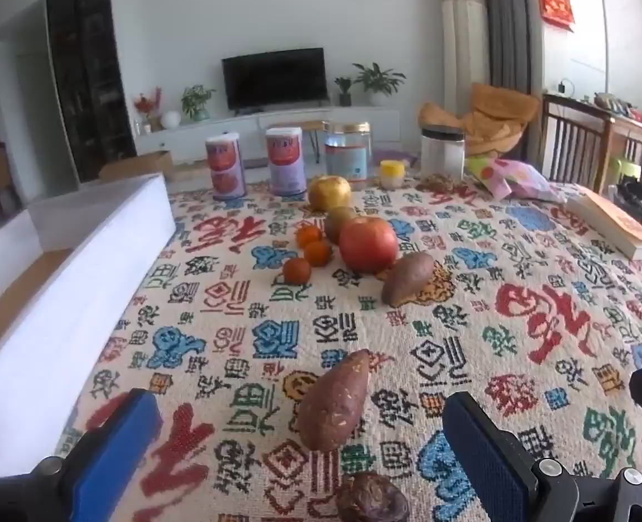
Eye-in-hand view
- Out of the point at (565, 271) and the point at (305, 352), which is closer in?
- The point at (305, 352)
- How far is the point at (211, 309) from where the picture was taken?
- ~34.8 cm
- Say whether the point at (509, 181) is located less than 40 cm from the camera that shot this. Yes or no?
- No
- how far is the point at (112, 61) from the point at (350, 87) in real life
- ~217.2 cm
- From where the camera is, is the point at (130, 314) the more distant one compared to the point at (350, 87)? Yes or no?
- No
